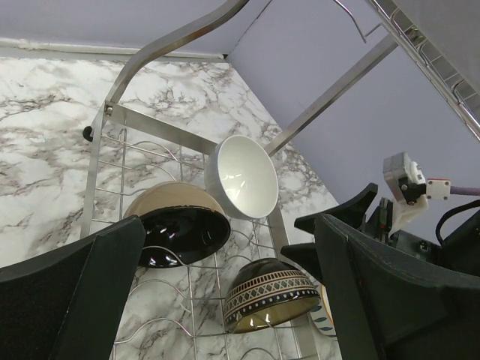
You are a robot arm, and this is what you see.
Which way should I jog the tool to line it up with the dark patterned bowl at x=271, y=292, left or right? right
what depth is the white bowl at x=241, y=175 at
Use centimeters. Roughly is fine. 43 centimetres
